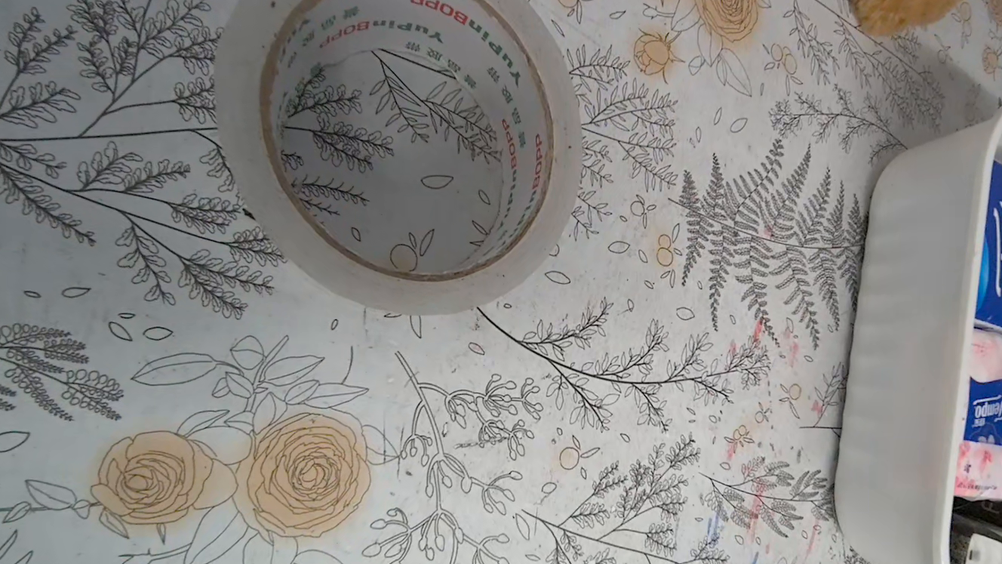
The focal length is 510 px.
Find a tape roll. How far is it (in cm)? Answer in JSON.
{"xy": [401, 123], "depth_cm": 18.1}
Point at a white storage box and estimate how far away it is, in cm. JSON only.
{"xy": [929, 198], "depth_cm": 25.4}
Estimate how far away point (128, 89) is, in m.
0.147
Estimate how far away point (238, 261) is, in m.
0.160
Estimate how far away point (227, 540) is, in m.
0.160
